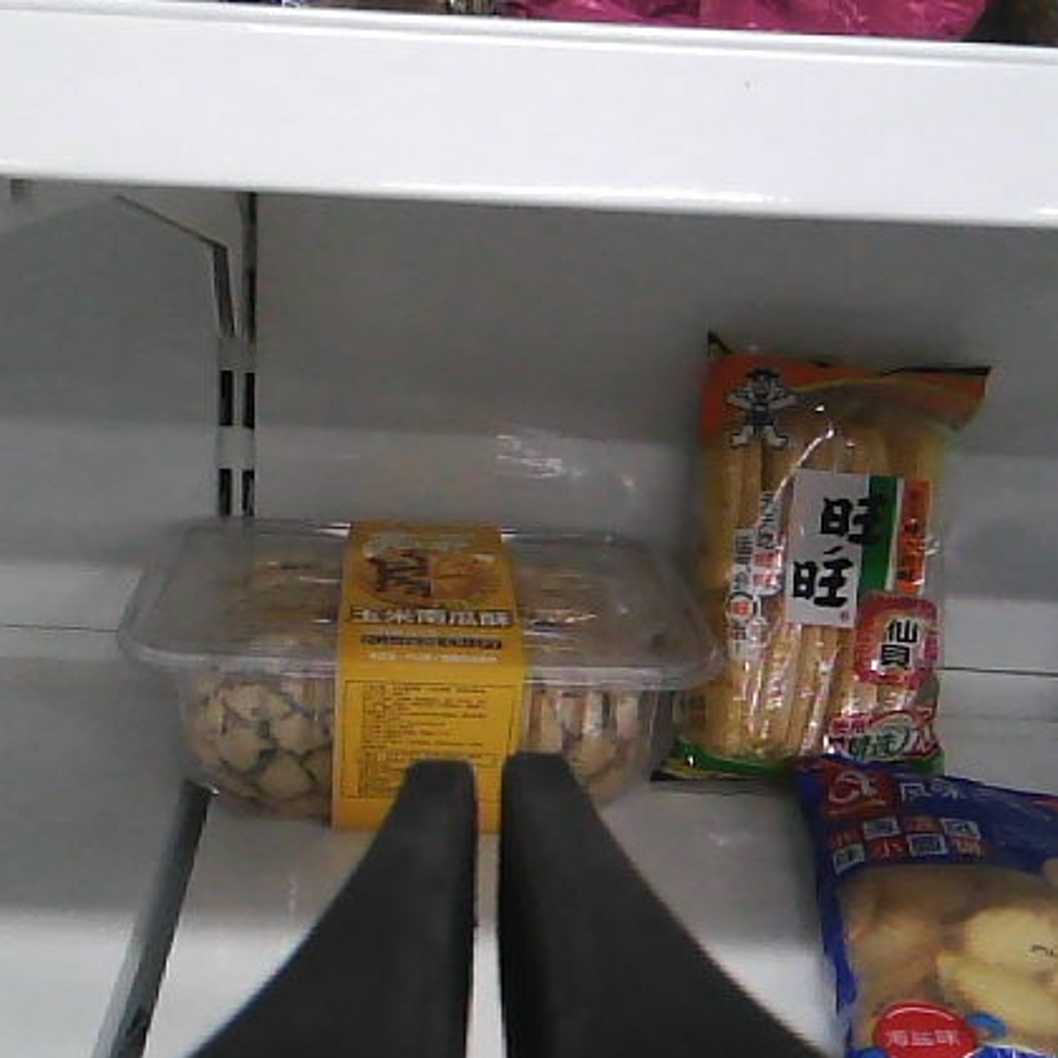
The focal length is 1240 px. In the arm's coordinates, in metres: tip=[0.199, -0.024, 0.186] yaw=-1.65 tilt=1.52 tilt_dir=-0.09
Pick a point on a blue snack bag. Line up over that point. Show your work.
Blue snack bag: pixel (998, 943)
Where the gripper would land: (482, 848)
Gap right in the image ≈ 0.190 m
Gap up in the image ≈ 0.227 m, ignoring height (the point only appears below the landing spot because of the viewpoint)
Image right, in the arm's axes = (cos(yaw), sin(yaw)) = (cos(-1.65), sin(-1.65)) = (-0.079, -0.997)
Image up, in the arm's axes = (-sin(yaw), cos(yaw)) = (0.997, -0.079)
Move = gap right × image right + gap up × image up = 0.190 × (-0.079, -0.997) + 0.227 × (0.997, -0.079) = (0.211, -0.207) m
Target = tip + move = (0.199, -0.024) + (0.211, -0.207) = (0.410, -0.231) m
Length of the move = √(0.211² + (-0.207)²) = 0.296 m
Lined up already (within 0.02 m)? 0.296 ≥ 0.02, so no
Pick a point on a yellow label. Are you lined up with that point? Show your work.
Yellow label: pixel (424, 658)
Where the gripper would land: (482, 848)
Gap right in the image ≈ -0.006 m
Gap up in the image ≈ 0.316 m
Image right, in the arm's axes = (cos(yaw), sin(yaw)) = (cos(-1.65), sin(-1.65)) = (-0.079, -0.997)
Image up, in the arm's axes = (-sin(yaw), cos(yaw)) = (0.997, -0.079)
Move = gap right × image right + gap up × image up = -0.006 × (-0.079, -0.997) + 0.316 × (0.997, -0.079) = (0.316, -0.019) m
Target = tip + move = (0.199, -0.024) + (0.316, -0.019) = (0.515, -0.043) m
Length of the move = √(0.316² + (-0.019)²) = 0.317 m
Lined up (within 0.02 m)? 0.317 ≥ 0.02, so no
